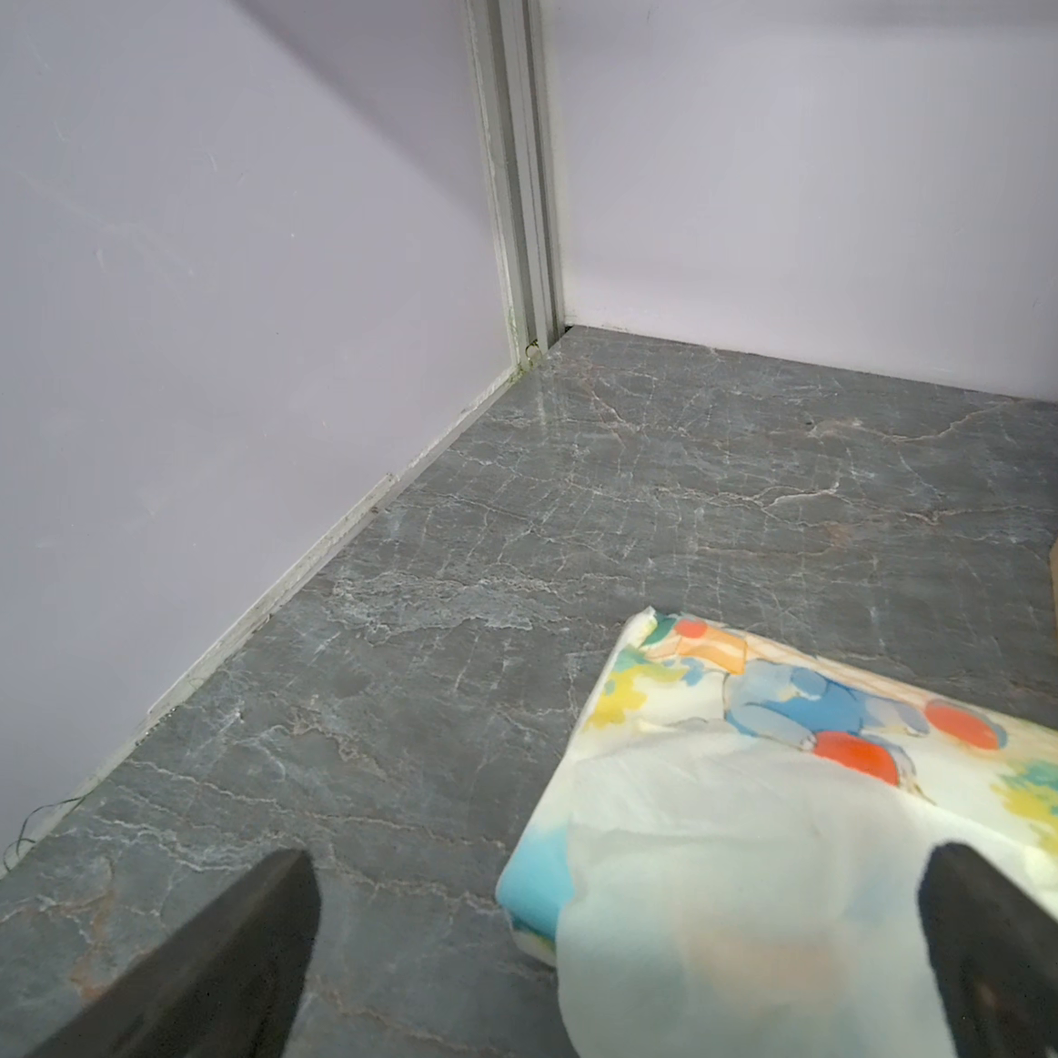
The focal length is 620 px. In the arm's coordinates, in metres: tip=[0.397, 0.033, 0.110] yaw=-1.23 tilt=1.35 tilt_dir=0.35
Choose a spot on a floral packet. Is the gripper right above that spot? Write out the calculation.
Floral packet: at (858, 757)
Going straight down, the gripper lands at: (608, 1000)
Gap right in the image: about 0.059 m
Gap up in the image: about 0.040 m
Image right, in the arm's axes = (cos(yaw), sin(yaw)) = (cos(-1.23), sin(-1.23)) = (0.334, -0.942)
Image up, in the arm's axes = (-sin(yaw), cos(yaw)) = (0.942, 0.334)
Move = gap right * image right + gap up * image up = 0.059 * (0.334, -0.942) + 0.040 * (0.942, 0.334) = (0.057, -0.042) m
Target = tip + move = (0.397, 0.033) + (0.057, -0.042) = (0.454, -0.009) m
Length of the move = sqrt(0.057^2 + (-0.042)^2) = 0.071 m
Lined up (within 0.02 m)? 0.071 >= 0.02, so no
